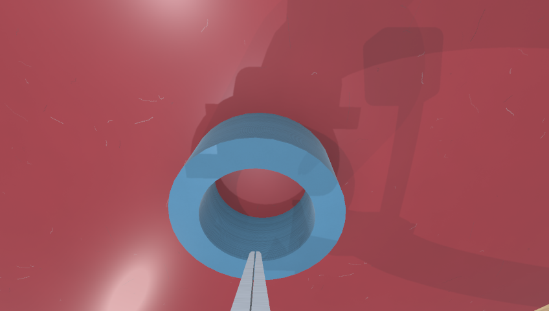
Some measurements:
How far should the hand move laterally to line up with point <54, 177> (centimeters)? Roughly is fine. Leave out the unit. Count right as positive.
-17
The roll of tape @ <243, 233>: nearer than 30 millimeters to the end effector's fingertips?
no
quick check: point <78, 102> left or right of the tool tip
left
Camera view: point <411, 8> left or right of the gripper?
right
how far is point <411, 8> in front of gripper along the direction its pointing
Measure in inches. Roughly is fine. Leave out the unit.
3
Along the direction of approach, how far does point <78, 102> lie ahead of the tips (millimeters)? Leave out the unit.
76
